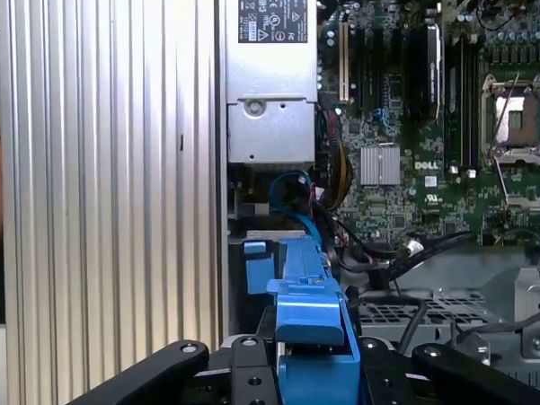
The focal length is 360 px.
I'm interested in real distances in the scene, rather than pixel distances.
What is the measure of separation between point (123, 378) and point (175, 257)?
0.343 meters

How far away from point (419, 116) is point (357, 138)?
72 mm

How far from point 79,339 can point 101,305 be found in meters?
0.049

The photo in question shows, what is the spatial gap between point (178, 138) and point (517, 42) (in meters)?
0.398

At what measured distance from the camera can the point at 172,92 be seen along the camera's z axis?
1.401 ft

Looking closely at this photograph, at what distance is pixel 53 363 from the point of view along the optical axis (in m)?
0.432

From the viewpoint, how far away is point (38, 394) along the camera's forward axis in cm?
43.1

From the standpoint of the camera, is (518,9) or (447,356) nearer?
(447,356)

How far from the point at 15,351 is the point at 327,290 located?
477mm

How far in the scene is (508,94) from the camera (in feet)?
1.281

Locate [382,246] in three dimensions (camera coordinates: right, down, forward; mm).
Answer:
(127, 50, 398)

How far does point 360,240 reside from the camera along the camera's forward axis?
400 mm

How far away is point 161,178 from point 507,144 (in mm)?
398

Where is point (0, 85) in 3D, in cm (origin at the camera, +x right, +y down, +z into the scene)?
(-32.4, -14.0, 43.0)

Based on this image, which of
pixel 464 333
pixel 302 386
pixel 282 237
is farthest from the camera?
pixel 464 333

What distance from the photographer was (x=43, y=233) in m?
0.429

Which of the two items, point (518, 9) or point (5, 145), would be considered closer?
point (518, 9)

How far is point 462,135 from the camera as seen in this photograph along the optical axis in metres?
0.383

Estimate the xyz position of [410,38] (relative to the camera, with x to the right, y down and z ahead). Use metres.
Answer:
(0.152, -0.178, 0.384)

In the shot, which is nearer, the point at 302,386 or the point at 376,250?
the point at 302,386

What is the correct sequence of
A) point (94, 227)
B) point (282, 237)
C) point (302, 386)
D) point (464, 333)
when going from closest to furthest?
point (302, 386), point (282, 237), point (464, 333), point (94, 227)

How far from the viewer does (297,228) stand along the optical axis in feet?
1.061

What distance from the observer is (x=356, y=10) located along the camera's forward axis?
1.283 feet
